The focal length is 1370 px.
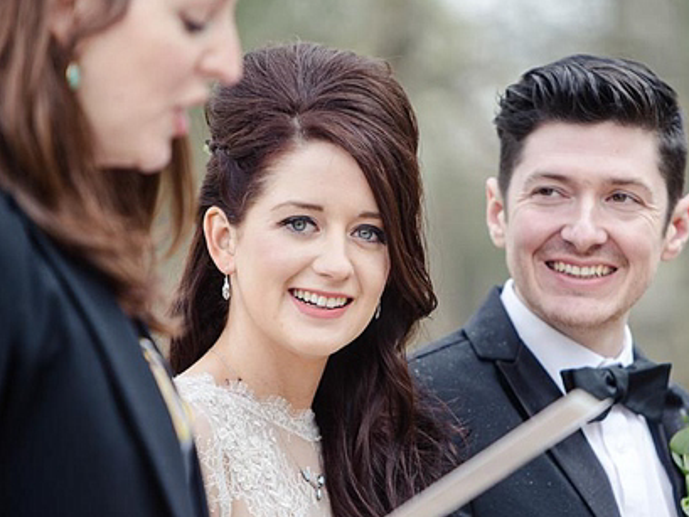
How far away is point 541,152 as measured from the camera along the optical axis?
4.12m

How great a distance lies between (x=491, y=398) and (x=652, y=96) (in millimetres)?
1093

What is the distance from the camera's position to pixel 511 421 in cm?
382

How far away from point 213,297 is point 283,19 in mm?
5835

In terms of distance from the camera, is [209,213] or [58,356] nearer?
[58,356]

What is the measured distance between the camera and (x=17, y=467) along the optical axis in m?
1.72

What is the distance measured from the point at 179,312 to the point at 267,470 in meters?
0.57

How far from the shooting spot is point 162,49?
1830 mm

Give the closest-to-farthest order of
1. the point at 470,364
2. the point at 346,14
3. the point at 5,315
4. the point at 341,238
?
the point at 5,315 < the point at 341,238 < the point at 470,364 < the point at 346,14

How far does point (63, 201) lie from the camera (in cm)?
180

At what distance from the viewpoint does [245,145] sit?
3421 mm

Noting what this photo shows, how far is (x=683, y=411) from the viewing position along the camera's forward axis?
13.5ft

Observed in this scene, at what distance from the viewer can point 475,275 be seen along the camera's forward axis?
11.4m

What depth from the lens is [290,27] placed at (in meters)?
9.25

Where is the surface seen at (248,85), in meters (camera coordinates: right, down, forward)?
(-0.24, -0.44, 3.51)

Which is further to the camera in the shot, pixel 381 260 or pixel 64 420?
pixel 381 260

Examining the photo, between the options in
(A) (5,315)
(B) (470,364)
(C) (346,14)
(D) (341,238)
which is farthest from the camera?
(C) (346,14)

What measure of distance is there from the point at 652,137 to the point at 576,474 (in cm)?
111

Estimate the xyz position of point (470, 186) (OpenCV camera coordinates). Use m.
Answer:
(0.94, -0.54, 10.24)

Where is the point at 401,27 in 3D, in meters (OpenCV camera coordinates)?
(0.40, -1.61, 9.61)

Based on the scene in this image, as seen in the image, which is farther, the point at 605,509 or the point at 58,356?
the point at 605,509

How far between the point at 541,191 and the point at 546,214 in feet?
0.29

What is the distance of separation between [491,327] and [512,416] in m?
0.33
